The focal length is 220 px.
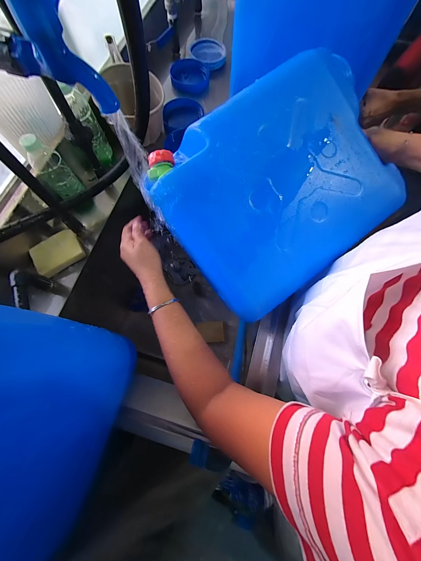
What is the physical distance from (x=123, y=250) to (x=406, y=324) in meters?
0.382

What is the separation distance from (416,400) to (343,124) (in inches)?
15.54

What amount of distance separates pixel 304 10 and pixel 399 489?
66.8cm

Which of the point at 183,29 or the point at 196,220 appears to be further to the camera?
the point at 183,29

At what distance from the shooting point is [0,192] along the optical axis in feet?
1.759

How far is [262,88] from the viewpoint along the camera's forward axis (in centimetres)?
34.2

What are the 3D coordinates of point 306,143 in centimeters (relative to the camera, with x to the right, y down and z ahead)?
(15.0, -21.3, 33.7)

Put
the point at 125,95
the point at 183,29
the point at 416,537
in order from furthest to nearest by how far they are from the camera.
the point at 183,29 → the point at 125,95 → the point at 416,537

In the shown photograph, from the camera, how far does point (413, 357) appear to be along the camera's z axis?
157 millimetres

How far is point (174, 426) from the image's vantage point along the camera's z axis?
42.0 cm

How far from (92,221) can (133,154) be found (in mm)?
380

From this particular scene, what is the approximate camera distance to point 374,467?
133mm

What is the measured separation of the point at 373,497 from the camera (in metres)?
0.127

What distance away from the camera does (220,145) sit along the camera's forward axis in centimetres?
32.5

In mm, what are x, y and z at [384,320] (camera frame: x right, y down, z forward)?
(161, 37, 200)

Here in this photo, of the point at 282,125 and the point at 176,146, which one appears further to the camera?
the point at 176,146

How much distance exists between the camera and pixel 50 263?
0.482 m

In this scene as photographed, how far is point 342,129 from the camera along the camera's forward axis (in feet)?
1.134

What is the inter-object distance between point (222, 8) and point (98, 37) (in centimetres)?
67.4

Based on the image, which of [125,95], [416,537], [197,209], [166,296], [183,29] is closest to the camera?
[416,537]

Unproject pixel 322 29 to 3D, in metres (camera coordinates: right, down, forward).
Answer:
(0.213, -0.476, 0.410)

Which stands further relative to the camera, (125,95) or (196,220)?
(125,95)

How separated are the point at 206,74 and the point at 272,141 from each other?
23.53 inches
